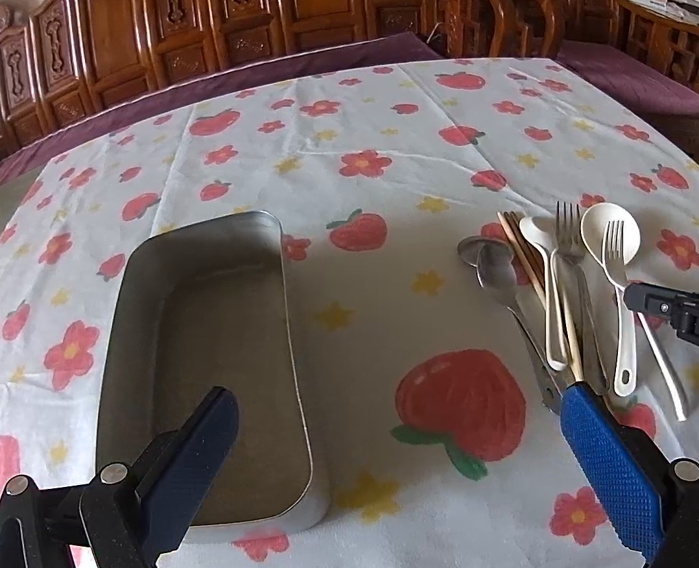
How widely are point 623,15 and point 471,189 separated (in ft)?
4.760

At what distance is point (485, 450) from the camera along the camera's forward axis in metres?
0.202

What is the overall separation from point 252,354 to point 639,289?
10.29 inches

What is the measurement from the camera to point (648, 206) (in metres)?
0.318

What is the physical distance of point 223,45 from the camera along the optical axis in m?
1.054

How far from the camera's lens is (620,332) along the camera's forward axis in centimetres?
22.3

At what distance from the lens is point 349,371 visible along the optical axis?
0.814 feet

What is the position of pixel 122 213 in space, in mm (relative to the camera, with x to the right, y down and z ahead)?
(-267, -80, 407)

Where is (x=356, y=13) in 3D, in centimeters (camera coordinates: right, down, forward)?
(-0.2, -84.7, 104.6)

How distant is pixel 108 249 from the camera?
366mm

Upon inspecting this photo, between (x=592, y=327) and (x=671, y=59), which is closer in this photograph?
(x=592, y=327)

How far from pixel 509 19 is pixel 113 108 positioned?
1162mm

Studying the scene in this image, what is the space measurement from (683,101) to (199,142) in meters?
1.185

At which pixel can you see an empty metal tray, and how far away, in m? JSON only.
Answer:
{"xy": [206, 354], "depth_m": 0.268}

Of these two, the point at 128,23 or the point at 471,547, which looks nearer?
the point at 471,547

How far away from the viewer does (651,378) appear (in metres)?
0.207

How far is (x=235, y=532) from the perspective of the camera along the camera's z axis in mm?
157

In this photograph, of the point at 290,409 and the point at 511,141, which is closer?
the point at 290,409
